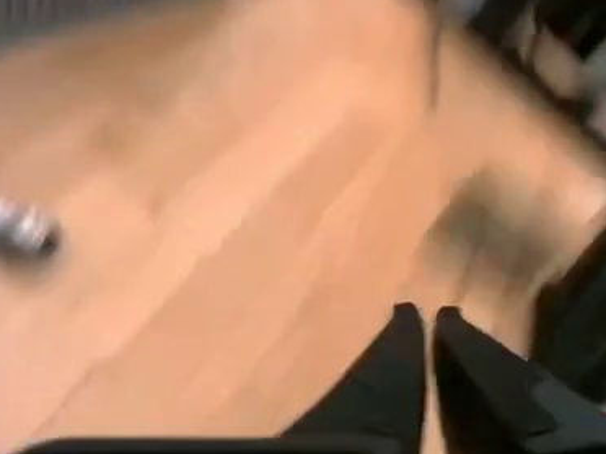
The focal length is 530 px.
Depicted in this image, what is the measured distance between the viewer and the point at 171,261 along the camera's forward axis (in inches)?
15.18

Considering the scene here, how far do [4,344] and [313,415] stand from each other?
307 millimetres

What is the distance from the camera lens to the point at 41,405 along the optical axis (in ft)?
1.010

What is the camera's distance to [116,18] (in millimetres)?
473

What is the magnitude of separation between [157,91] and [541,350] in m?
0.366

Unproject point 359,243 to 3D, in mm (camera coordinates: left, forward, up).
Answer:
(-51, 470, -15)

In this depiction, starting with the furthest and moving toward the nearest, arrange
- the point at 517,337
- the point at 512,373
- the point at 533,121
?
the point at 533,121 > the point at 517,337 > the point at 512,373

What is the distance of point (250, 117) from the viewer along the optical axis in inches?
19.30

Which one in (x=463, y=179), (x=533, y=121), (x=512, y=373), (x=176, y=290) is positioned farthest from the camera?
(x=533, y=121)

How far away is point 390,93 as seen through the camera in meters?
0.607

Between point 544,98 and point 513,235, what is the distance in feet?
0.909

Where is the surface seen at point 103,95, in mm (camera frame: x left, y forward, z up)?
(152, 433, 102)

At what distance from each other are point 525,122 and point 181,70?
0.484 m

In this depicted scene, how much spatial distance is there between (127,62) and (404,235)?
283mm

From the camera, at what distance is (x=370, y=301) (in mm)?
444

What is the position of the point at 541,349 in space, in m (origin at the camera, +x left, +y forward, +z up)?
(-0.107, 0.224, -0.055)

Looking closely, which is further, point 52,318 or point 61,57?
point 61,57

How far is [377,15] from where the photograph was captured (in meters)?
0.678

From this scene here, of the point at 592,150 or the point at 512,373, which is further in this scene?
the point at 592,150

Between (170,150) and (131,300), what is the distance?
0.431 ft

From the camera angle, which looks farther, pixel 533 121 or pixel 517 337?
pixel 533 121

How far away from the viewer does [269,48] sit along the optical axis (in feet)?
1.810

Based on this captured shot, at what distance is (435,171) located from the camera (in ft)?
1.876
